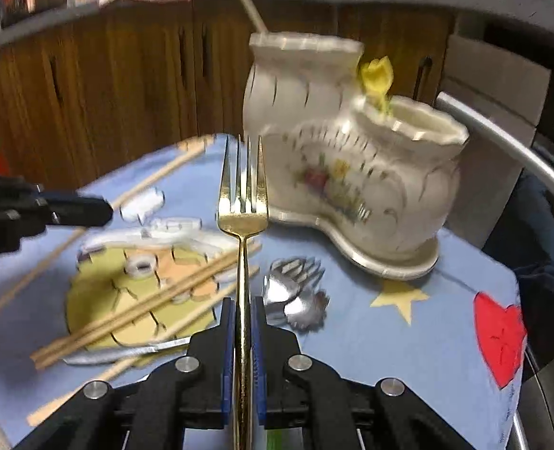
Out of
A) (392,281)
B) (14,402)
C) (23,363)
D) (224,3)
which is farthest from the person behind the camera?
(224,3)

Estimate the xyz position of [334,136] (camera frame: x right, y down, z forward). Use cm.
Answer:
(3.9, -5.7, 18.4)

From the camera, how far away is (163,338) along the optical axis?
0.16m

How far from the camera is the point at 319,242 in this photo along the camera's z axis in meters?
0.25

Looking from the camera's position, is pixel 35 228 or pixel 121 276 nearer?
pixel 35 228

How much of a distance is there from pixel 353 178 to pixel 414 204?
42mm

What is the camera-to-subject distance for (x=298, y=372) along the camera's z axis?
0.244ft

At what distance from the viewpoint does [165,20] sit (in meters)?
0.61

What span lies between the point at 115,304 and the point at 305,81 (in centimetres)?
19.7

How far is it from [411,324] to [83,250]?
0.27 m

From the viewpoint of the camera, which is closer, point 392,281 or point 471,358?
point 471,358

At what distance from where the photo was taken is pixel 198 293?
0.20m

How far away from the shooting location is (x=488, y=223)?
0.33 m

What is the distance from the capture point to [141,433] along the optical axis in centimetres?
4.8

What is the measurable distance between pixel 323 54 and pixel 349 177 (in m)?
0.08

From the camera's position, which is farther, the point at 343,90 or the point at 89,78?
the point at 89,78

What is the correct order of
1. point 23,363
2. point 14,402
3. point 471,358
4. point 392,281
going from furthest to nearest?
1. point 392,281
2. point 471,358
3. point 23,363
4. point 14,402

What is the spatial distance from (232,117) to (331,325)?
783mm

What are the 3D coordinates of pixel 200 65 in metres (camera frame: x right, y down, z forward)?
(-0.202, -0.451, 0.719)

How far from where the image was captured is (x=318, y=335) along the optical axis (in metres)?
0.18

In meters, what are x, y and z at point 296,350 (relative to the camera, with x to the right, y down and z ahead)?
(0.007, 0.040, 0.089)

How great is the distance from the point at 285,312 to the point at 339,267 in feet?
0.21

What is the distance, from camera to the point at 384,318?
19.0 cm
